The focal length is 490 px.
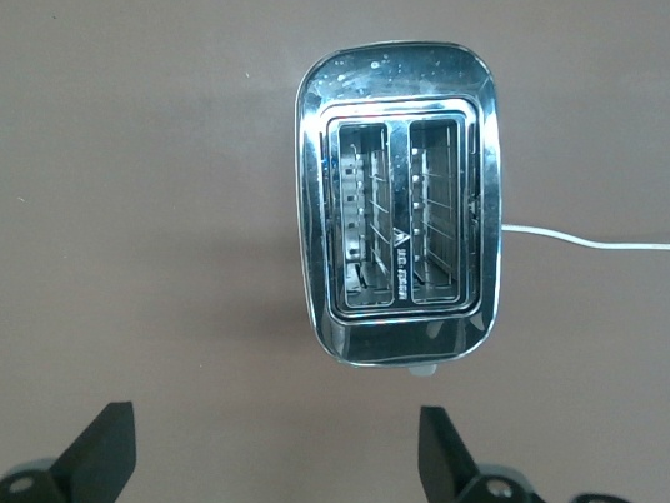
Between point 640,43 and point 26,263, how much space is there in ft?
2.396

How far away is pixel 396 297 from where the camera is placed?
385mm

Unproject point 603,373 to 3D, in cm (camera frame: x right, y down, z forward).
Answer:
(32.4, 14.8, 60.0)

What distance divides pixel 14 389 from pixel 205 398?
0.771 feet

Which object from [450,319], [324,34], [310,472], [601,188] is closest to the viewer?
[450,319]

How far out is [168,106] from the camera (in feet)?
1.707

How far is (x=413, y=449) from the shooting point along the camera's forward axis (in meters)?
0.609

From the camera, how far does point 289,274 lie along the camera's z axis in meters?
0.561

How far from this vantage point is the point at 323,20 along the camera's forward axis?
511 mm

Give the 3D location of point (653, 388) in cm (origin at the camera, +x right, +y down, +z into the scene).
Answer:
(38.7, 16.7, 60.6)

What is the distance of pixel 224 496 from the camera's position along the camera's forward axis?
0.611m

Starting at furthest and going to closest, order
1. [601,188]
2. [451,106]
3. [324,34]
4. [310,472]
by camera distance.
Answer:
[310,472] > [601,188] > [324,34] > [451,106]

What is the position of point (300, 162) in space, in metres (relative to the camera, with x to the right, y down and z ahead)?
(-0.026, -0.067, 0.360)

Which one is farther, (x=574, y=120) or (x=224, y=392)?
(x=224, y=392)

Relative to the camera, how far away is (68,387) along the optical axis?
1.889 feet

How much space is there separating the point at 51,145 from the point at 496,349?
22.29 inches

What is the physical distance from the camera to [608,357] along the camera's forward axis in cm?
59.6

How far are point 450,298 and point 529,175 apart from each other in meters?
0.238

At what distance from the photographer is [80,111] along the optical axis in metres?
0.517

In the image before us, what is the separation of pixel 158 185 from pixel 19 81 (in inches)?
7.38

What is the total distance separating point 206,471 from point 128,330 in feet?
0.668

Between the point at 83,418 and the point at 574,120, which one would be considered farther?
the point at 83,418

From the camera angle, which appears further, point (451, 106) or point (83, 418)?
point (83, 418)
